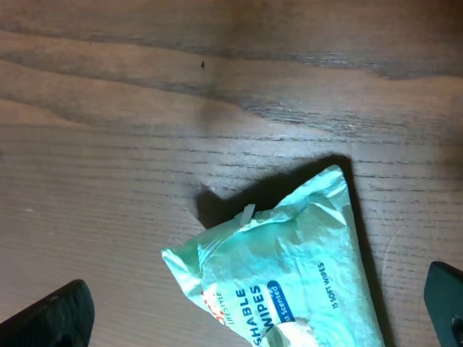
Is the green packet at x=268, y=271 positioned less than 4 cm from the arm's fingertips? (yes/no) Yes.
